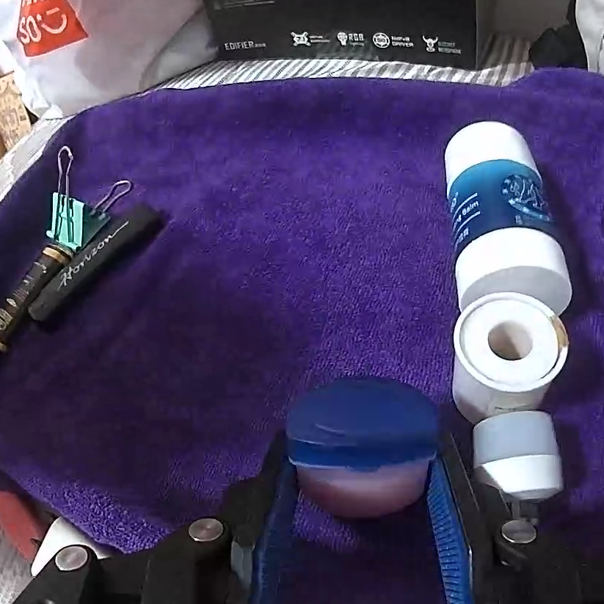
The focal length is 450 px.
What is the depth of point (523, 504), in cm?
10.2
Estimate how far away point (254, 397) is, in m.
0.146
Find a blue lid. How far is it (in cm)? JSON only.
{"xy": [354, 422], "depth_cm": 9.9}
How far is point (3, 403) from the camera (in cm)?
15.6
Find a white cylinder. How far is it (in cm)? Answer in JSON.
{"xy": [509, 343], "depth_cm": 11.6}
